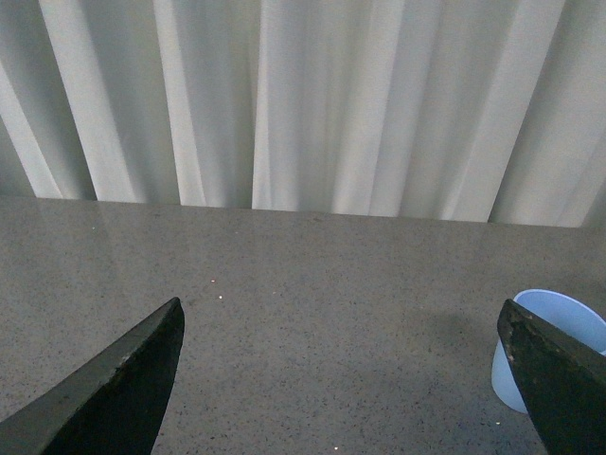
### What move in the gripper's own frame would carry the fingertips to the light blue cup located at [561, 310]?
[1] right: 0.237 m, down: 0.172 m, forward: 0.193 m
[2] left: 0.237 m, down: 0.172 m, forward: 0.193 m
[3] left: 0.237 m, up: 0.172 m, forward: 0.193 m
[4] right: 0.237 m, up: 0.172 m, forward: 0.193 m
1

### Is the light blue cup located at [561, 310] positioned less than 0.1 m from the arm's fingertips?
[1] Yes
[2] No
2

